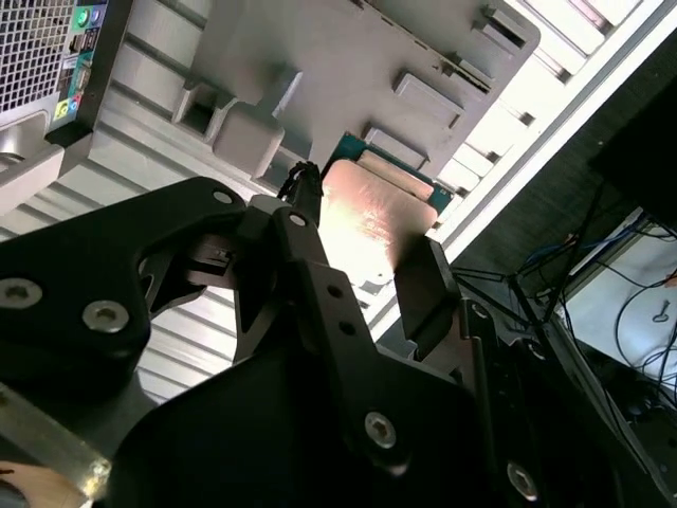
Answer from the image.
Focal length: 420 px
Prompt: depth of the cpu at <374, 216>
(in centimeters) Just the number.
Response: 15.0

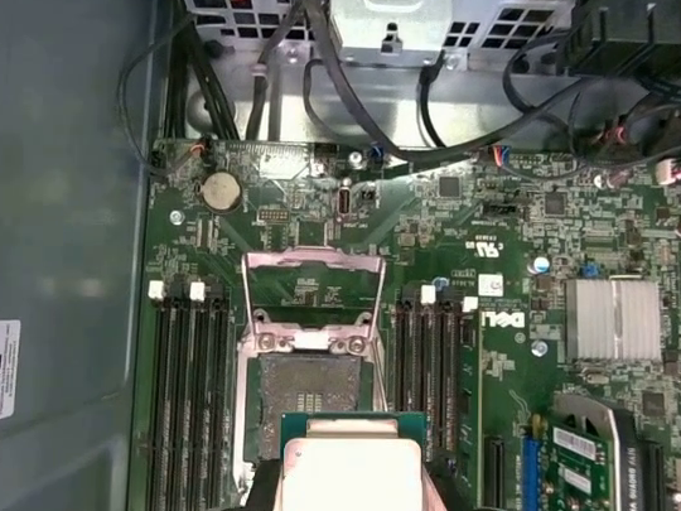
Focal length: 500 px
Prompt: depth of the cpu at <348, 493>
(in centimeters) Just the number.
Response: 14.8

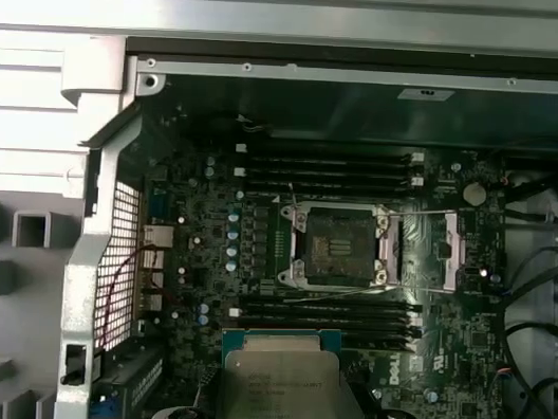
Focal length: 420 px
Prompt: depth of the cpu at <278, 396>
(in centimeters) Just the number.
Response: 15.3

